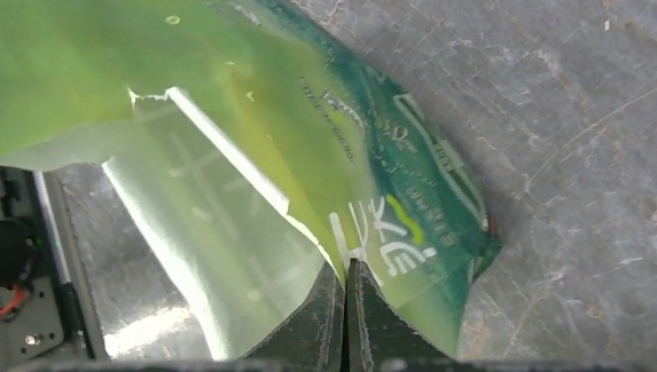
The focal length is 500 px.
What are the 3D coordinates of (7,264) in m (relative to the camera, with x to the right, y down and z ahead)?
(-0.287, 0.071, 0.451)

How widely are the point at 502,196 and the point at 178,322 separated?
0.912ft

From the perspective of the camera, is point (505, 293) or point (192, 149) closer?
point (192, 149)

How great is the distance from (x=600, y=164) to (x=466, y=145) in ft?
0.271

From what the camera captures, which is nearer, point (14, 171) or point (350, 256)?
point (350, 256)

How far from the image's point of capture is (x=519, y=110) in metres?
0.317

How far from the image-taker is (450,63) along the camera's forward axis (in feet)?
1.115

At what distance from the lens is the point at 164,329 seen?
417 mm

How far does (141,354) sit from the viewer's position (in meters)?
0.425

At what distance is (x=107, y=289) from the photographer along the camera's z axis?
448 mm

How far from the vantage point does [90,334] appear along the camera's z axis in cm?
45.1

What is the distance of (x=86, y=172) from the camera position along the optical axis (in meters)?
0.474

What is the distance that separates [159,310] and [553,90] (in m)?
0.349

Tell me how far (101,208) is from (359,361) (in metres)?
0.438

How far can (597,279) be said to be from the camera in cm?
28.6

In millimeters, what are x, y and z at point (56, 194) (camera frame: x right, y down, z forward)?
(-260, 8, 486)

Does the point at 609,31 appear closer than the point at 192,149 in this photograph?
No
